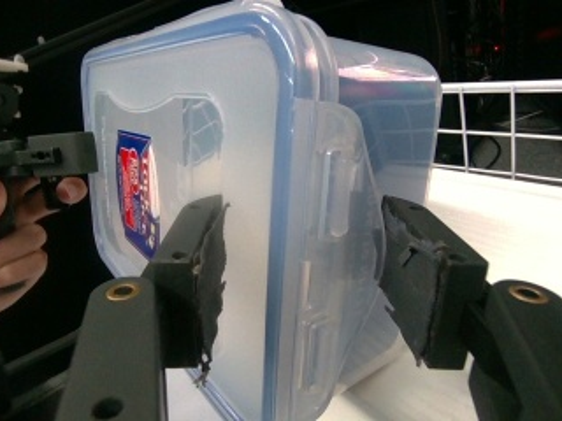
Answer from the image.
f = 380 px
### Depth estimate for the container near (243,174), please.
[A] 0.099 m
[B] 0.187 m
[A]

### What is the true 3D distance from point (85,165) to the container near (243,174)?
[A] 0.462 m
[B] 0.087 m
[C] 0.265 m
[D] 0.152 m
[D]

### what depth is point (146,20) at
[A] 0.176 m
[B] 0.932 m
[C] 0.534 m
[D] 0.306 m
[B]

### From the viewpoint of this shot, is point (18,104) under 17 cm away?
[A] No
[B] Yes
[A]

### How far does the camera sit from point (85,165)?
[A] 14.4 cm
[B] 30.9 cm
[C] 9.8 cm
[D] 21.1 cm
[D]

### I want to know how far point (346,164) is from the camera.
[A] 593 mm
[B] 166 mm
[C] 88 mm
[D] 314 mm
[C]

